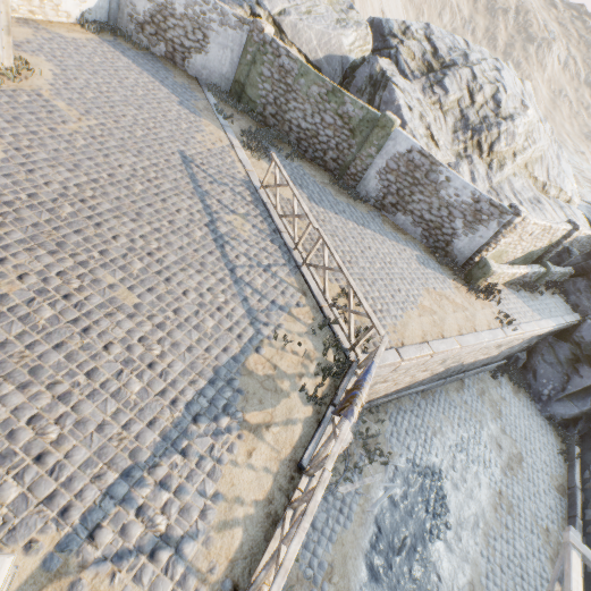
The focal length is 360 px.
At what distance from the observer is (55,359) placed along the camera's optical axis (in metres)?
5.94

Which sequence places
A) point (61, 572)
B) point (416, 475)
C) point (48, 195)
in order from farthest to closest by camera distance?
1. point (416, 475)
2. point (48, 195)
3. point (61, 572)

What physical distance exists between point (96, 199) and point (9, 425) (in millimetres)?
5399

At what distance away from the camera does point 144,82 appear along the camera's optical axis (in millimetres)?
13548

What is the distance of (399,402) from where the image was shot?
1332 centimetres

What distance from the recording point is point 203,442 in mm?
6090

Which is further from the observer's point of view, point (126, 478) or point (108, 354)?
point (108, 354)

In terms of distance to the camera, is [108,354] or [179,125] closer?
[108,354]

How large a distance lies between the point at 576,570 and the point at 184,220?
12.4 metres

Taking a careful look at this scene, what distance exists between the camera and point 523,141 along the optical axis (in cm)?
2119

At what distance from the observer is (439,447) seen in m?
12.7

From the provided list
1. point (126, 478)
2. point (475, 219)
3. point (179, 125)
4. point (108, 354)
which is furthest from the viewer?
point (475, 219)

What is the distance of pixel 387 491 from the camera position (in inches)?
422

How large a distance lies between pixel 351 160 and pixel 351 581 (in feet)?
45.8

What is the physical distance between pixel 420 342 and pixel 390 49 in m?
16.7

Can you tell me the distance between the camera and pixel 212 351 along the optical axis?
7.31 m

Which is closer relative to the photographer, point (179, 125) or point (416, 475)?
point (416, 475)

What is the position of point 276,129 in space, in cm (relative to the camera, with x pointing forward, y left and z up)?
(1572, 82, 721)

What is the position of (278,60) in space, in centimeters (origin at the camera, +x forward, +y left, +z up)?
(1439, 66, 937)

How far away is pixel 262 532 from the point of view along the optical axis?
5.61 meters

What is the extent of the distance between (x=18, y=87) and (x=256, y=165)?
6963mm

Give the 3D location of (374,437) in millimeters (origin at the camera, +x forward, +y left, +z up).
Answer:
(11637, -2562, -4545)

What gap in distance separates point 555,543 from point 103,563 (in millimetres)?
14508
